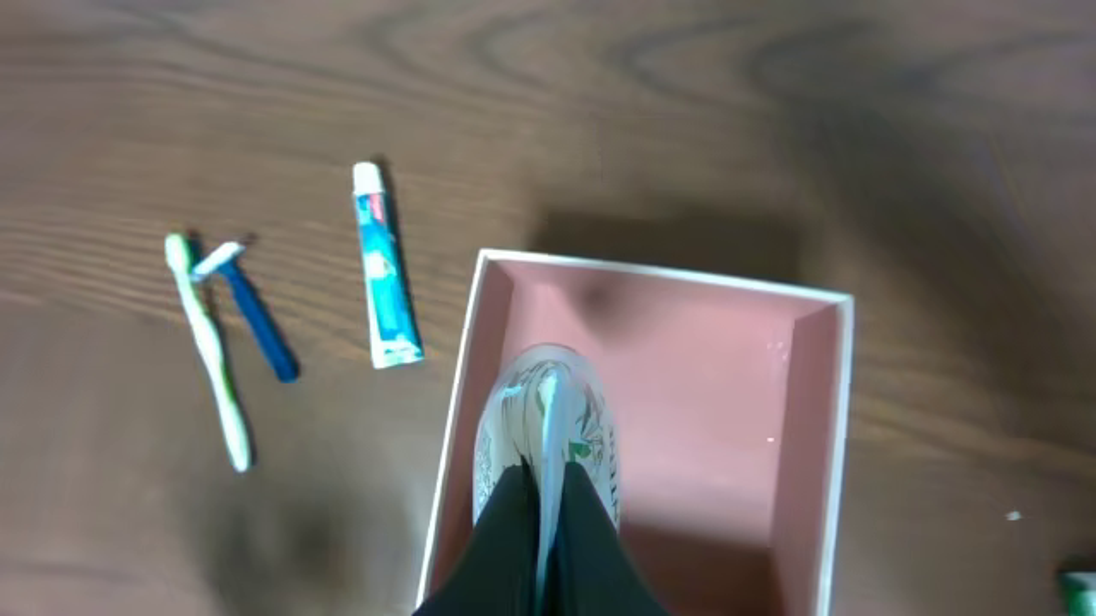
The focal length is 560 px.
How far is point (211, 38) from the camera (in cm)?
45.8
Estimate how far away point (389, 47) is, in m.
0.432
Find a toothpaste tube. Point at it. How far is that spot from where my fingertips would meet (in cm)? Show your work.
Where the fingertips would meet: at (541, 509), depth: about 9.5 cm
Toothpaste tube: at (394, 332), depth: about 38.4 cm
Ahead = object depth - fingertip depth = 38.4 - 9.5 = 28.9 cm
Right of the fingertips: about -10.2 cm
Down from the fingertips: about -1.6 cm
Total distance = sqrt(ahead^2 + right^2 + down^2) = sqrt(28.9^2 + (-10.2)^2 + (-1.6)^2) = 30.7 cm
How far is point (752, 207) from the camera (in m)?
0.373
